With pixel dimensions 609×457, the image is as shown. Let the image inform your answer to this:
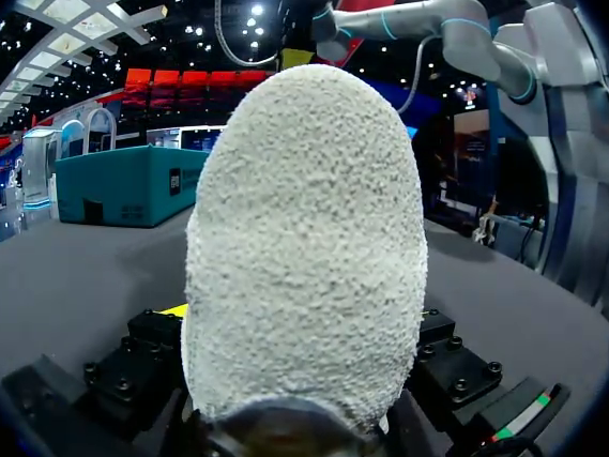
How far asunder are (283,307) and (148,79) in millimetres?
6593

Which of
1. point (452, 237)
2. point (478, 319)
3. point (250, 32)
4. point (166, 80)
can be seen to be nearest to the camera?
point (478, 319)

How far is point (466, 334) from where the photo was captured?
0.129 meters

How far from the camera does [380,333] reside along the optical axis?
0.047 metres

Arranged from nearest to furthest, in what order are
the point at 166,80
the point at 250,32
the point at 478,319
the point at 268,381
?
the point at 268,381 → the point at 478,319 → the point at 250,32 → the point at 166,80

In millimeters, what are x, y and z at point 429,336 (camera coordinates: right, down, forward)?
(45, 39, 66)

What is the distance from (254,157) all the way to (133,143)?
20.231 feet

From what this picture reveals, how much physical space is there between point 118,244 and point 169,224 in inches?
4.91

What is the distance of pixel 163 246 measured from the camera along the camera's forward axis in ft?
0.869

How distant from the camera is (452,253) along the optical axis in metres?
0.303

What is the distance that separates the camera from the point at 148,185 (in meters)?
0.308

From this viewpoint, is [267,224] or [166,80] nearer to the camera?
[267,224]

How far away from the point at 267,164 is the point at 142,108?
6.315 metres

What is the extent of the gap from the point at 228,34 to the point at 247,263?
5.752 meters

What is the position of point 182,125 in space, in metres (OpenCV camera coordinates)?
(-2.977, -2.484, 4.542)

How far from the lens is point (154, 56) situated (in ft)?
11.114

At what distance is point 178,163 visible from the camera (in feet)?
1.352

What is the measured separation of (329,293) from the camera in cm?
4.6

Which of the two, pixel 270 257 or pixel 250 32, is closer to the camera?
pixel 270 257

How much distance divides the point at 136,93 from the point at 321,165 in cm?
653.2

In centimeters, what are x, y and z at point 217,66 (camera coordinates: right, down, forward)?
(-219.5, -408.1, 436.6)

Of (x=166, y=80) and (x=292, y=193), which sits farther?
(x=166, y=80)

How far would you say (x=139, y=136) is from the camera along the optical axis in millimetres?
4134
